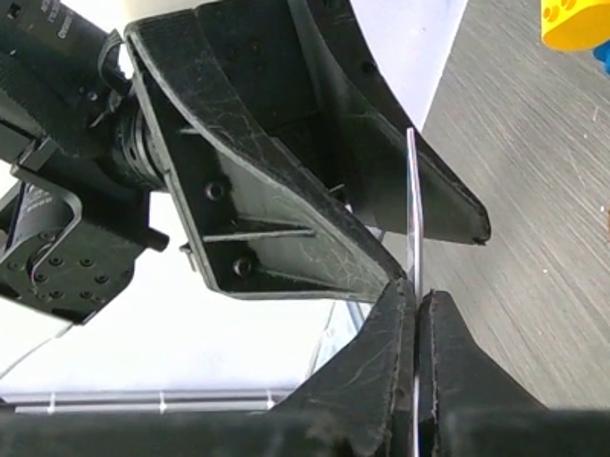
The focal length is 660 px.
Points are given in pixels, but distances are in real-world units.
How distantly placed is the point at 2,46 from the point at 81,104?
35mm

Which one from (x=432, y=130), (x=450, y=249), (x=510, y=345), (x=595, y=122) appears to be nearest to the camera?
(x=595, y=122)

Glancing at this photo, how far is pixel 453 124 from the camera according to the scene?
62.0 centimetres

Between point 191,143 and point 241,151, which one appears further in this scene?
point 191,143

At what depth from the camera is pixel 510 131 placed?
523 mm

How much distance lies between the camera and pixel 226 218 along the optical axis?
249 mm

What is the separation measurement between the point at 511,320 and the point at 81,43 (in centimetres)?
35.5

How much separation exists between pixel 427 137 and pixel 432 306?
0.570 m

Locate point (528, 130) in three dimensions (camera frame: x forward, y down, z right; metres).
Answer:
(0.497, -0.078, 0.176)

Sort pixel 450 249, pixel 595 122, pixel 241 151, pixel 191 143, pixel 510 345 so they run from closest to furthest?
1. pixel 241 151
2. pixel 191 143
3. pixel 595 122
4. pixel 510 345
5. pixel 450 249

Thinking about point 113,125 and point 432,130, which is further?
point 432,130

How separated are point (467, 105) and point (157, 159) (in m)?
0.387

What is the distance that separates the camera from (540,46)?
49.1 cm

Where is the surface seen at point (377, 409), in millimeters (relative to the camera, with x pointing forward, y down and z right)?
(76, 21, 9)

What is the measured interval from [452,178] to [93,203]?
0.192m

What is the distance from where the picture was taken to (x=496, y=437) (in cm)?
3.3

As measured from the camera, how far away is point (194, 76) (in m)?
0.228

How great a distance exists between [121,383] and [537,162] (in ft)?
2.176

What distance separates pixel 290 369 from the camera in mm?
982

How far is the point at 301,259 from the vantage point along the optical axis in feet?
0.758

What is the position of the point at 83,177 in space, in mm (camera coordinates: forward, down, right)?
(345, -25, -104)

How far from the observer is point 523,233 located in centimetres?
49.1
